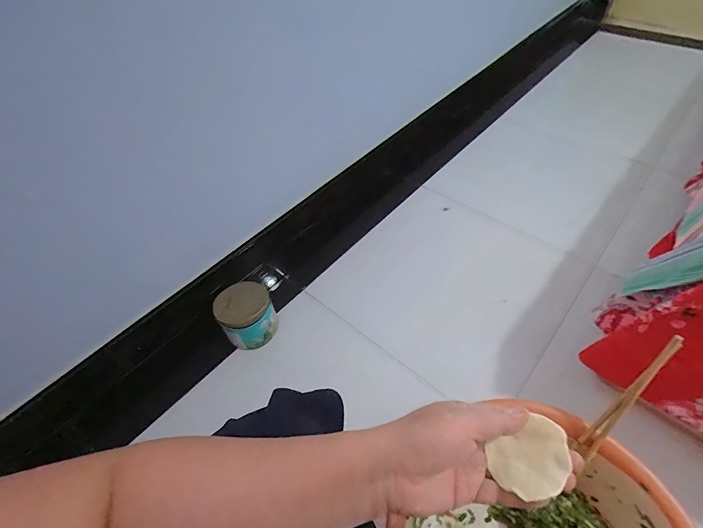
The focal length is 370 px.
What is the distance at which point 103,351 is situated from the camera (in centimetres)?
82.6

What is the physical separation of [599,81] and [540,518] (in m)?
2.01

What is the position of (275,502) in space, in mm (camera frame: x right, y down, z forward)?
(-52, 164, 251)

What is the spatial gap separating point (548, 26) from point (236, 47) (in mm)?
2010

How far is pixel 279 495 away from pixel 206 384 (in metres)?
0.70

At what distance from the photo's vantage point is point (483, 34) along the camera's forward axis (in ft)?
4.76

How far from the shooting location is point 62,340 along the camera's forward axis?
73.8cm

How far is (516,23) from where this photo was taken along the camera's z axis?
1592 millimetres

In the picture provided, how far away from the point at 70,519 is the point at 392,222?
1051 mm

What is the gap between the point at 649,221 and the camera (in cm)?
112.6

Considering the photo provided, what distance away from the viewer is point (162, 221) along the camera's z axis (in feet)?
2.31

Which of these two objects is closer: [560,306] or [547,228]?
[560,306]

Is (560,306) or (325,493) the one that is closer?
(325,493)

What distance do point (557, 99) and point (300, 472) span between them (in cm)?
190.7

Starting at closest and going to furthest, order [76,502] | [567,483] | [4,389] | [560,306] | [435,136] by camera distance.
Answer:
[76,502] → [567,483] → [4,389] → [560,306] → [435,136]

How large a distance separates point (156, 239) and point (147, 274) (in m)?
0.10

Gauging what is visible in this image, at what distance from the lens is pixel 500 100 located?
5.307 ft

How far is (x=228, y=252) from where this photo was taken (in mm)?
951

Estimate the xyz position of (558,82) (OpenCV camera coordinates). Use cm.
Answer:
(97.1, -85.1, 171.7)

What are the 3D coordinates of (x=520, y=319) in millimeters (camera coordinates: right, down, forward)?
(445, 145, 959)

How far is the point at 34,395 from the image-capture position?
0.75 metres

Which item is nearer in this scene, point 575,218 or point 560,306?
point 560,306

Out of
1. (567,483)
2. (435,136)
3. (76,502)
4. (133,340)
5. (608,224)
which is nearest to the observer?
(76,502)
